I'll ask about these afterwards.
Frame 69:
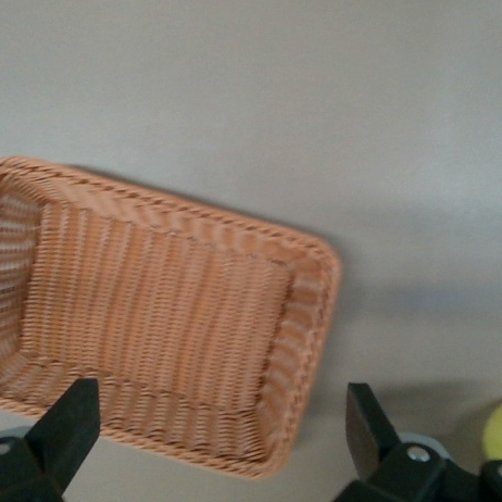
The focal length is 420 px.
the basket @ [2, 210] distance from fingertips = 34.7 cm
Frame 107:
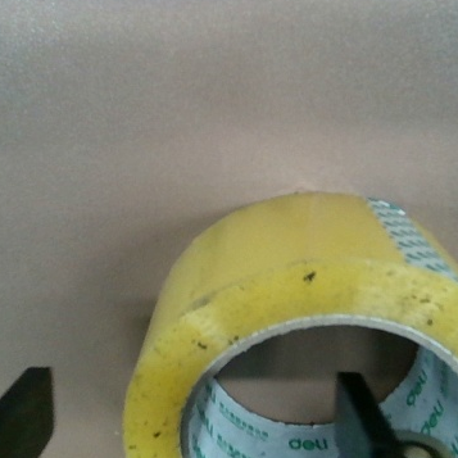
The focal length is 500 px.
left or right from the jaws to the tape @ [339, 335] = right
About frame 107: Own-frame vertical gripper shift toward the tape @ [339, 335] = up
